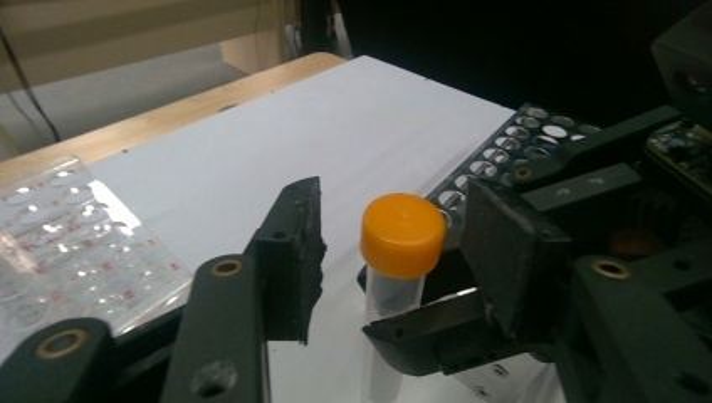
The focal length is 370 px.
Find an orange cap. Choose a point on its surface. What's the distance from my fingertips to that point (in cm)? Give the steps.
Where the fingertips would meet: pixel (386, 225), depth ≈ 11.4 cm
Orange cap: pixel (403, 235), depth ≈ 8.7 cm
Forward = object depth - fingertip depth = 8.7 - 11.4 = -2.7 cm
Right of the fingertips ≈ 0.2 cm
Down from the fingertips ≈ 0.1 cm
Distance = sqrt(forward^2 + right^2 + down^2) = sqrt((-2.7)^2 + 0.2^2 + 0.1^2) = 2.7 cm
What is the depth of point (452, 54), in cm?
114.7
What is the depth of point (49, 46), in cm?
117.7
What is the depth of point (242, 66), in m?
2.029
